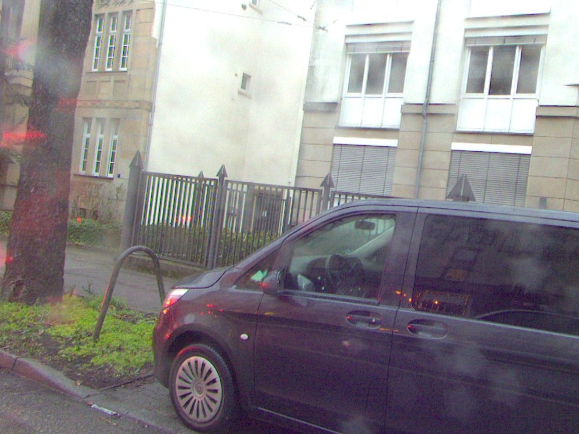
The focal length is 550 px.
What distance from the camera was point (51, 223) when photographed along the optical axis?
7.06 m

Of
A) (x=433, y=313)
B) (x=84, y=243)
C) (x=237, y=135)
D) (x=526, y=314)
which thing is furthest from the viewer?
(x=237, y=135)

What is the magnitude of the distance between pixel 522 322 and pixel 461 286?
387 millimetres

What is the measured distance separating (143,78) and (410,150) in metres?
11.4

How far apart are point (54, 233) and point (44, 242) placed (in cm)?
15

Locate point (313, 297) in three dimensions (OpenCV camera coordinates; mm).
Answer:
(168, 516, 3671)

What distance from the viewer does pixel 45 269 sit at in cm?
697

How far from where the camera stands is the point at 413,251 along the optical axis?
10.9 ft

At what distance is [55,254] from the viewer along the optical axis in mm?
7051

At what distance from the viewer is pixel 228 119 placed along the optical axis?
2533 cm

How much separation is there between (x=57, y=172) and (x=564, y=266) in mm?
6066

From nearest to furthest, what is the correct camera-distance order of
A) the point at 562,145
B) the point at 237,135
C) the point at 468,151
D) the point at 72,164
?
the point at 72,164 < the point at 562,145 < the point at 468,151 < the point at 237,135

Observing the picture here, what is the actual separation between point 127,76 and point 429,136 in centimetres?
1276

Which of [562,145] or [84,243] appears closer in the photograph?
[562,145]

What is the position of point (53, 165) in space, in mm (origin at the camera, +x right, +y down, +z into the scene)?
(-2730, -570, 7039)

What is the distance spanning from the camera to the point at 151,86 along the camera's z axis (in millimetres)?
21920

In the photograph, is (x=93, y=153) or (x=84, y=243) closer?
(x=84, y=243)

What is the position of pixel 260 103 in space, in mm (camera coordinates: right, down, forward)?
(-1250, -5078, 26239)

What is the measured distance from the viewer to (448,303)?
302cm

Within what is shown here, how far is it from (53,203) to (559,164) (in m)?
10.9

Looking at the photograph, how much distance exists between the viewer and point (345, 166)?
16357 millimetres

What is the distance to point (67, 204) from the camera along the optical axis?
7.23 metres
